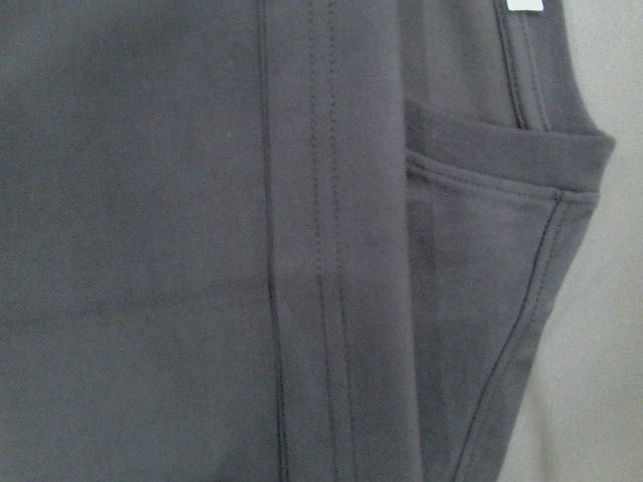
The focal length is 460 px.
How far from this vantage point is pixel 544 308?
0.502 ft

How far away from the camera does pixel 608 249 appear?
157mm

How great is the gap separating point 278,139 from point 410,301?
0.066 meters

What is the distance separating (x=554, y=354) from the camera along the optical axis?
0.508 ft

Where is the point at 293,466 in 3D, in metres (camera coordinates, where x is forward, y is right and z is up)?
(0.146, -0.009, -0.071)

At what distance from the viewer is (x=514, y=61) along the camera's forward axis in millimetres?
153

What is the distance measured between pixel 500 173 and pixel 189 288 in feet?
0.348

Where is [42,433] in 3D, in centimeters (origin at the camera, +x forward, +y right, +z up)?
(13.8, -8.4, -5.8)

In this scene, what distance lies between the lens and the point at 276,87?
0.146 meters

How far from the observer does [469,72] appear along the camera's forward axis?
0.499 ft

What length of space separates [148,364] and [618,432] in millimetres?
157

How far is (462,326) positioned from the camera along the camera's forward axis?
5.94 inches

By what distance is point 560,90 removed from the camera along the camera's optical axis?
0.155m

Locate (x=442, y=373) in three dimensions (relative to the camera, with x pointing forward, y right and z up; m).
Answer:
(0.150, 0.039, -0.043)

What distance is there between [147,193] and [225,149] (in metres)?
0.028

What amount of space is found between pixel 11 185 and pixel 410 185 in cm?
12.2

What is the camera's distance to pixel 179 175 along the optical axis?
0.144 metres
